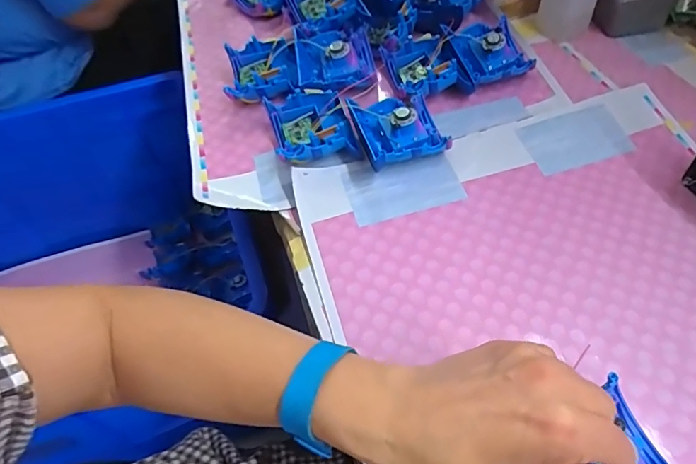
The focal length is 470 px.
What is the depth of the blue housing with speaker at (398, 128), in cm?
47.9
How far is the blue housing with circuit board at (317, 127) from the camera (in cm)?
48.0
